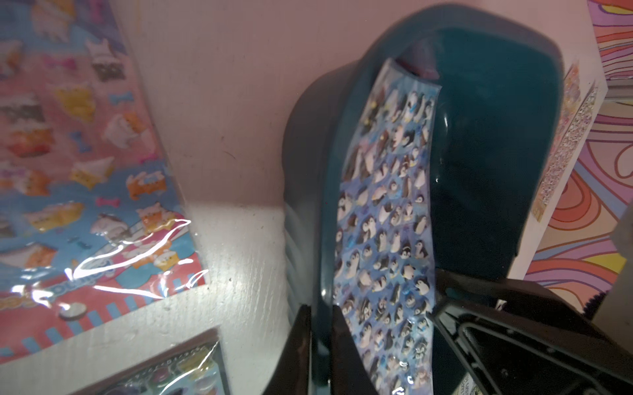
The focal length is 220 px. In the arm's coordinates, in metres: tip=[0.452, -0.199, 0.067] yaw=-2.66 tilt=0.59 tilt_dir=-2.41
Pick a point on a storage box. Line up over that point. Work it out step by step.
Storage box: at (486, 144)
Spot straight below the gripper: (273, 259)
Gap right in the image ≈ 0.132 m
Gap up in the image ≈ 0.060 m
Image right, in the arm's axes = (cos(yaw), sin(yaw)) = (cos(-2.66), sin(-2.66)) = (-0.886, -0.463)
Image up, in the arm's axes = (-sin(yaw), cos(yaw)) = (0.463, -0.886)
Move = gap right × image right + gap up × image up = 0.132 × (-0.886, -0.463) + 0.060 × (0.463, -0.886) = (-0.089, -0.114) m
Target = tip + move = (0.452, -0.199) + (-0.089, -0.114) = (0.363, -0.313) m
Length of the move = √((-0.089)² + (-0.114)²) = 0.145 m
Lined up before the move (within 0.02 m)? 0.145 ≥ 0.02, so no
